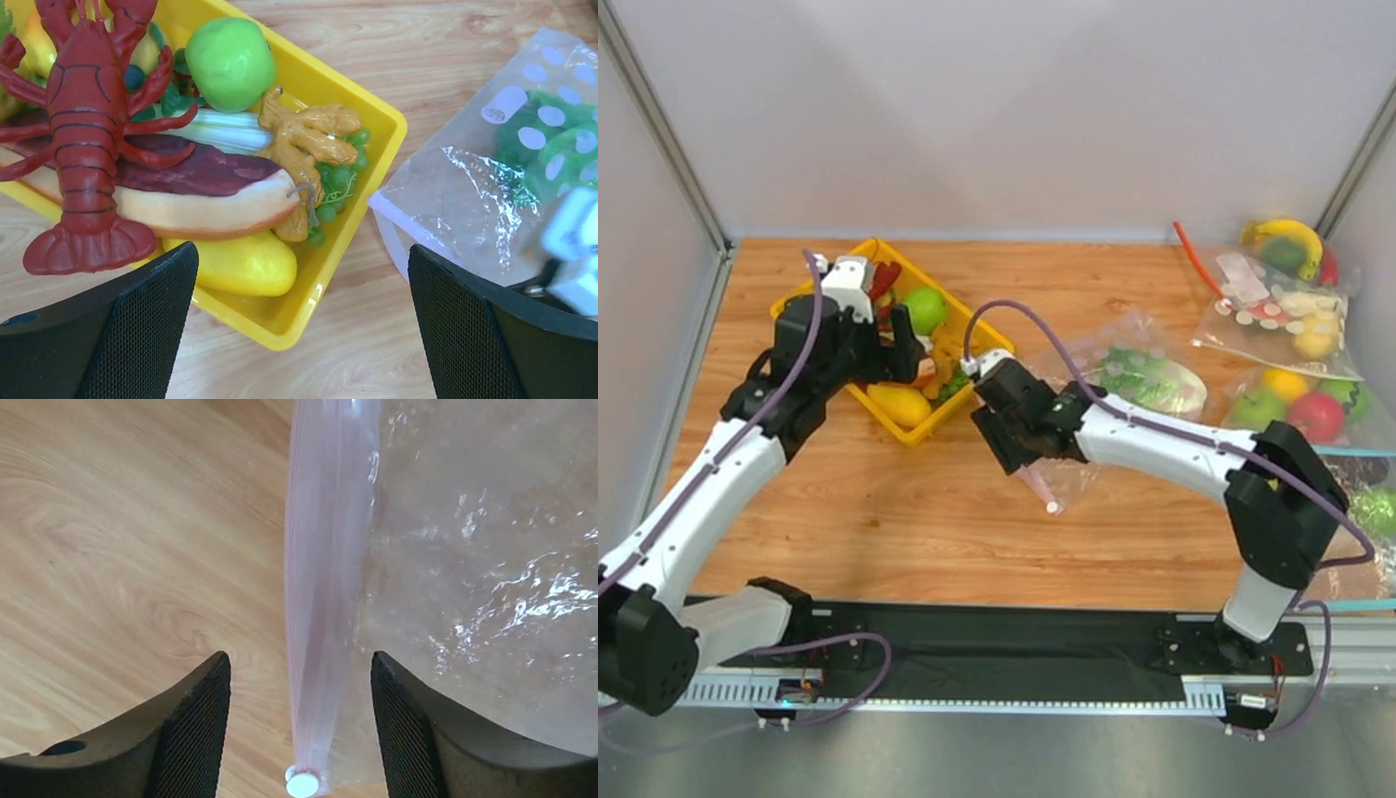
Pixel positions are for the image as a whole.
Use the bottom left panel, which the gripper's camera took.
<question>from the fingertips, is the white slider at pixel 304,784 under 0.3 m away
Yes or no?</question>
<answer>yes</answer>
